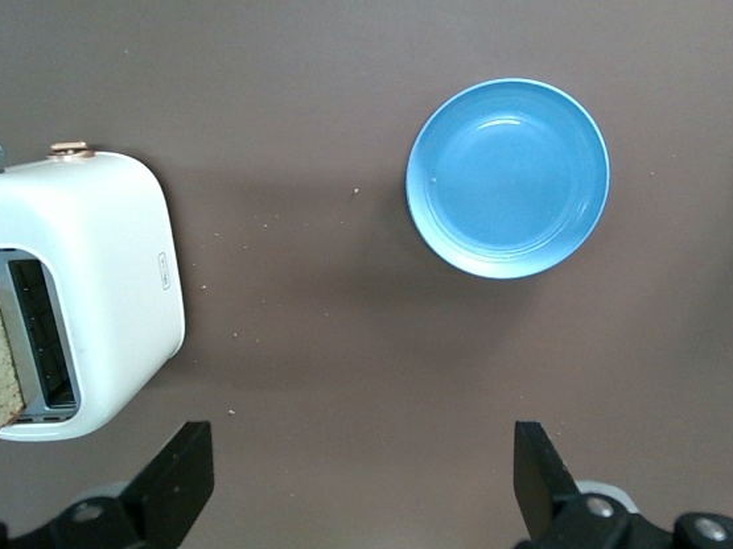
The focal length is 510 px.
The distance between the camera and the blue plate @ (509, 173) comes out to 20.3 inches.
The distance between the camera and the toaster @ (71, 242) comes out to 15.0 inches.
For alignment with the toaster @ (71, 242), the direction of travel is left.
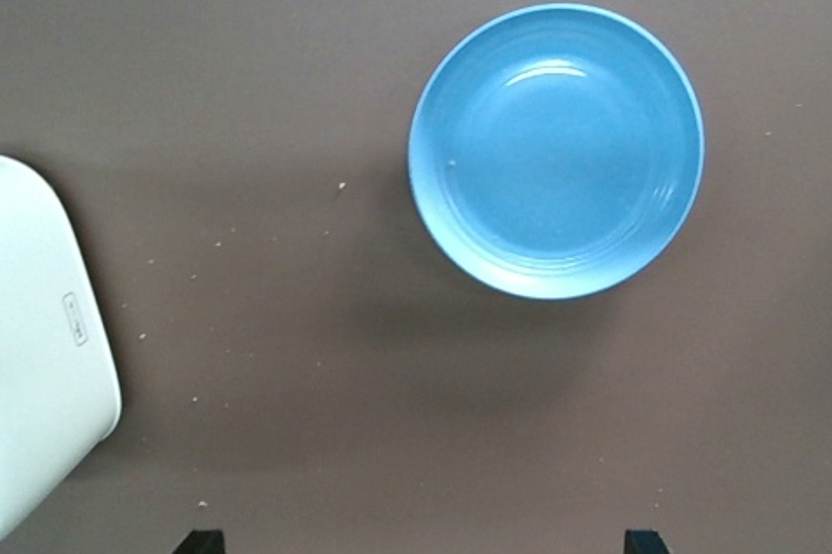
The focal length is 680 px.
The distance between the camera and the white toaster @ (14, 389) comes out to 15.8 inches.
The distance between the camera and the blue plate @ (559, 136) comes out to 18.4 inches.
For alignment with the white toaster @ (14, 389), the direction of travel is left.
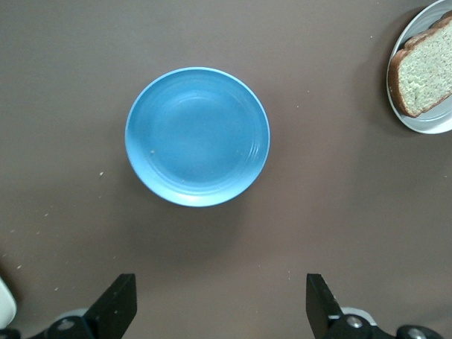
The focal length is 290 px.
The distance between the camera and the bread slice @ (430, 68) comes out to 16.4 inches.
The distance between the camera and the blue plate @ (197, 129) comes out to 16.2 inches.
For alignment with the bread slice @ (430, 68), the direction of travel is right.
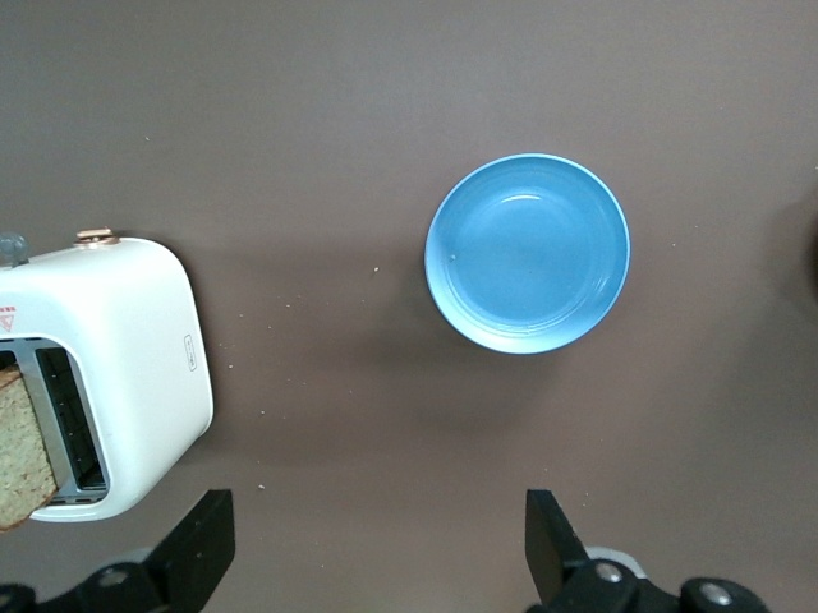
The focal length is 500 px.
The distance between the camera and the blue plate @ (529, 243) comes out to 19.6 inches.
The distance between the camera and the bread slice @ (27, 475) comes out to 15.2 inches.
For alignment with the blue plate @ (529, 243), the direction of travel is right.
